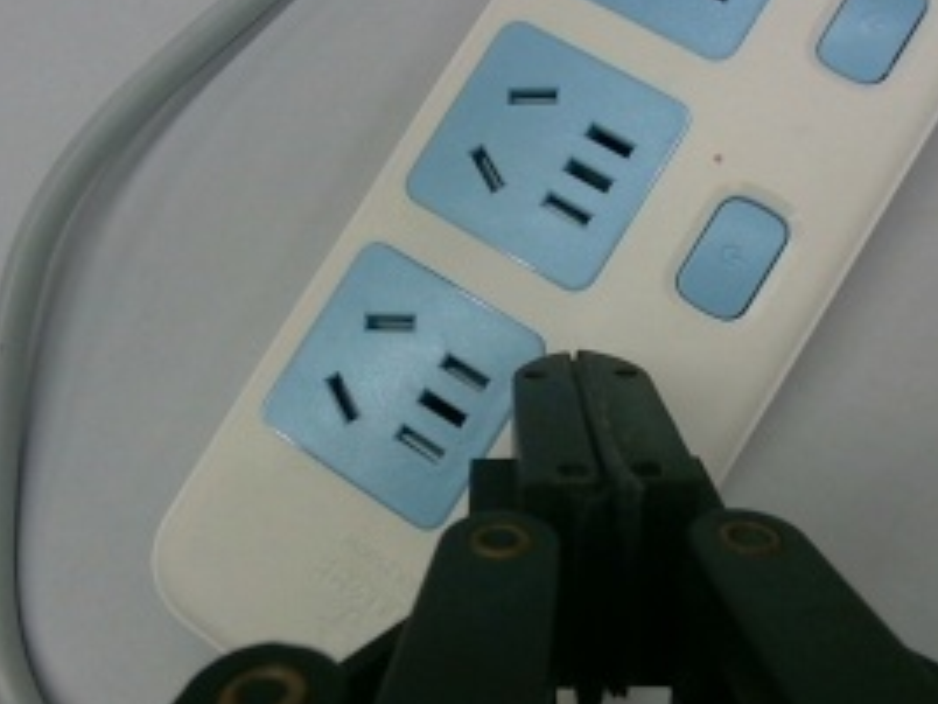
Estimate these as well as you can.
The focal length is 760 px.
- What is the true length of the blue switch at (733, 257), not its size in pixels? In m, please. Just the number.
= 0.018
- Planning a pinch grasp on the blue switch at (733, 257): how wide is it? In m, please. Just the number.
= 0.011
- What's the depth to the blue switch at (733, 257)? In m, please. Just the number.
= 0.113
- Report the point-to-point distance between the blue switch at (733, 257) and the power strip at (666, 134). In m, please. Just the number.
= 0.022
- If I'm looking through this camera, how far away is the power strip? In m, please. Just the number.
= 0.116
